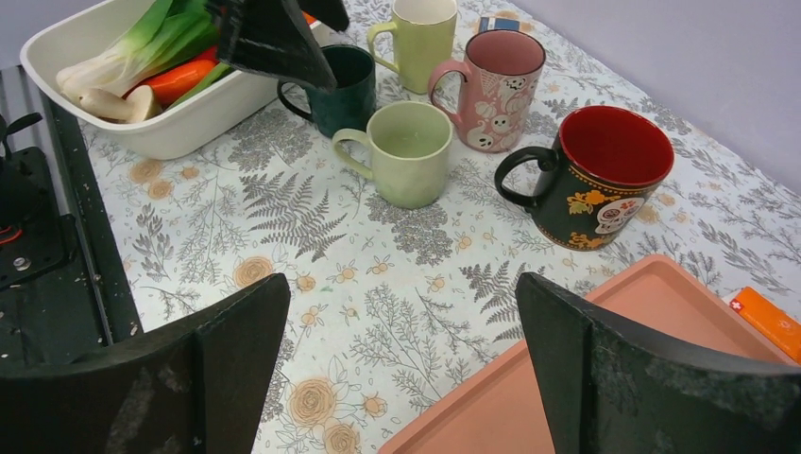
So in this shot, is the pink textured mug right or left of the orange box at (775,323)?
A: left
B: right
A: left
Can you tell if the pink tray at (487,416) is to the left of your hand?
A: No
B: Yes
A: No
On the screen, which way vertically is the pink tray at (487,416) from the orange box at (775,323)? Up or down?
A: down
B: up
A: down
